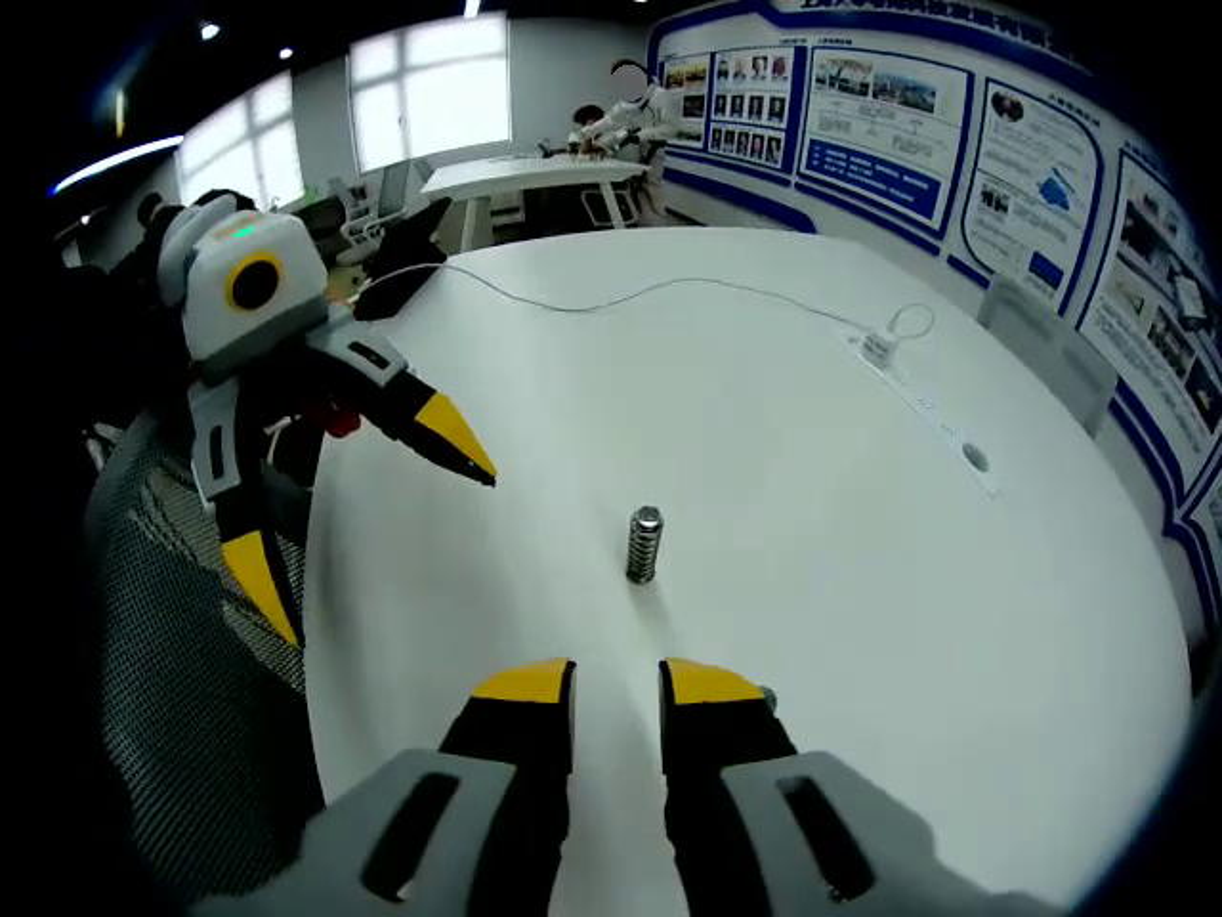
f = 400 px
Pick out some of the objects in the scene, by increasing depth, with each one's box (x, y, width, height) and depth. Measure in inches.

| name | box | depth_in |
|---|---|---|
| silver metal spring | [626, 506, 37, 79] | 7.3 |
| white table | [306, 229, 884, 686] | 10.9 |
| white table | [422, 155, 225, 97] | 57.6 |
| grey chair | [330, 160, 82, 106] | 74.1 |
| grey chair | [580, 187, 60, 42] | 75.3 |

